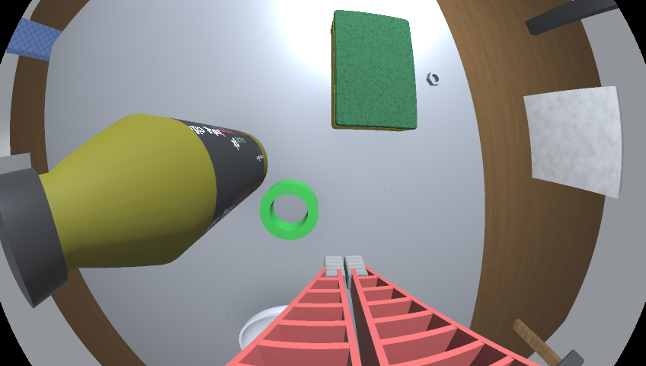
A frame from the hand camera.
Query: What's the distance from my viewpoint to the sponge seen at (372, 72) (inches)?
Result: 5.8 in.
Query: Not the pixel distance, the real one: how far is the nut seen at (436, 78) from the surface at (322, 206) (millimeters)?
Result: 172 mm.
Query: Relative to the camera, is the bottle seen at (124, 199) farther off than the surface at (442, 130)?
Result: No.
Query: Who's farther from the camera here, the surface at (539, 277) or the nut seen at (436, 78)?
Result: The surface at (539, 277).
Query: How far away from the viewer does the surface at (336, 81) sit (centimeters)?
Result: 14.7 cm.
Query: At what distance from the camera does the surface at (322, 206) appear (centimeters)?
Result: 19.5 cm.
